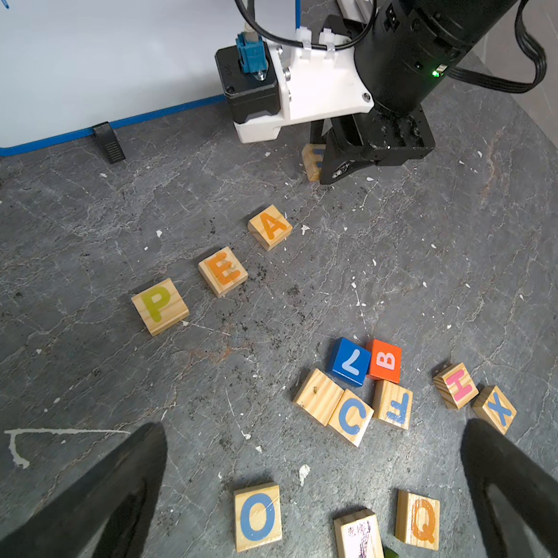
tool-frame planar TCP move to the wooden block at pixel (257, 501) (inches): left: 1.5 / down: 5.4
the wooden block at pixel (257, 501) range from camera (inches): 8.2
